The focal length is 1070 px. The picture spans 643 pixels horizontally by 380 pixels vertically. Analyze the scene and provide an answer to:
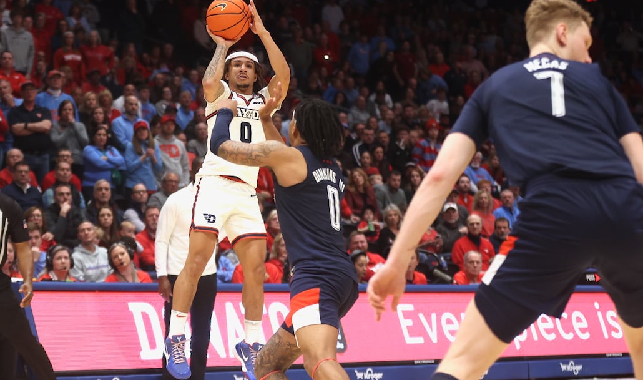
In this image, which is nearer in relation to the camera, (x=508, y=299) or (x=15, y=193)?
(x=508, y=299)

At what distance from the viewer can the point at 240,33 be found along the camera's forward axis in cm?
812

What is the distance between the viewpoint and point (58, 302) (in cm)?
1030

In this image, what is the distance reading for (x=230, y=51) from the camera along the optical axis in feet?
63.9

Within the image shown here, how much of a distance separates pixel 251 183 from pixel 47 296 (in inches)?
105

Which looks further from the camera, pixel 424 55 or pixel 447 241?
pixel 424 55

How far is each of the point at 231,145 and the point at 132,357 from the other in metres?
5.25

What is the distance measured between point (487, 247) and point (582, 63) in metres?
11.5

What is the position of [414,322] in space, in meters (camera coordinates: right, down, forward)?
(1.11, 1.58, 12.84)

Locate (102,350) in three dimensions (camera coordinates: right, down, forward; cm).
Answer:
(-217, 159, 1044)

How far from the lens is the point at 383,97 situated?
806 inches

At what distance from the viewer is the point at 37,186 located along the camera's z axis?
14056 mm

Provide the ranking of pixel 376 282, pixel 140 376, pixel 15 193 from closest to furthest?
pixel 376 282, pixel 140 376, pixel 15 193

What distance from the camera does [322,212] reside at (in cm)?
611

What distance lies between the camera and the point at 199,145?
15.9 m

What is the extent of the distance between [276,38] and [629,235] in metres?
17.4

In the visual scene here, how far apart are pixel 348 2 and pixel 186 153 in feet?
31.8

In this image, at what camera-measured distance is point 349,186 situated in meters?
16.2

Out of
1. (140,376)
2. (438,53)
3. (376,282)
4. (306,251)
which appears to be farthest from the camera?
(438,53)

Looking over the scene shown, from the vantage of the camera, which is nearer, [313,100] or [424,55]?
[313,100]

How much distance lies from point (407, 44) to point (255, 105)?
13.7m

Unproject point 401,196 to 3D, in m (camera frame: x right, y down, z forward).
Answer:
(1.27, 0.10, 17.06)

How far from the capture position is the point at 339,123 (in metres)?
6.30
